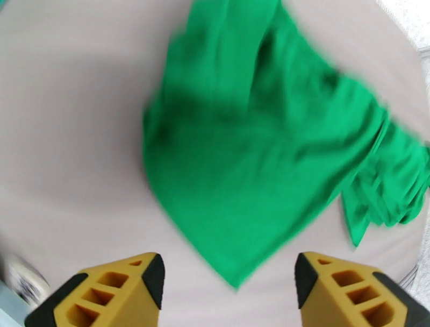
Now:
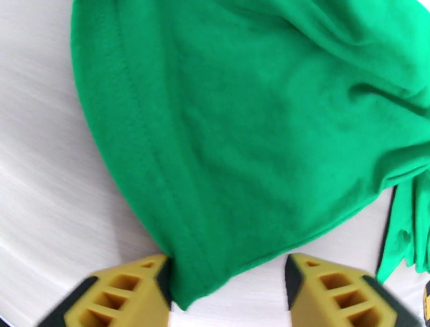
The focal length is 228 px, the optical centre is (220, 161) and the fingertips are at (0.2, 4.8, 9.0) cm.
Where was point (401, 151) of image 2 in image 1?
[339, 174]
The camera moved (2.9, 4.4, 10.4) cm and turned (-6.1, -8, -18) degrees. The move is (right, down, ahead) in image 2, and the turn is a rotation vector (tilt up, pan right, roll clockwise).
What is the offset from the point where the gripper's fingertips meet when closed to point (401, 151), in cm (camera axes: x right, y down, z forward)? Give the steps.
In image 1: (339, 174)
Lens distortion: too large to triangulate
Depth ≈ 10.2 cm
Right of the camera ≈ 11.0 cm
Down from the camera ≈ -0.5 cm
From the fingertips = (right, down, depth) - fingertips = (11.0, -0.5, 10.2) - (0.2, 4.8, 9.0) = (10.8, -5.3, 1.2) cm
Between the fingers? no
